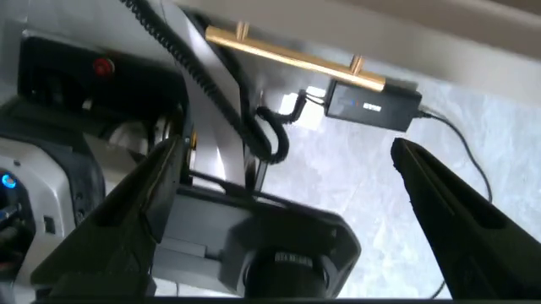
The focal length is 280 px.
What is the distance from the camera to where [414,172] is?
107 millimetres
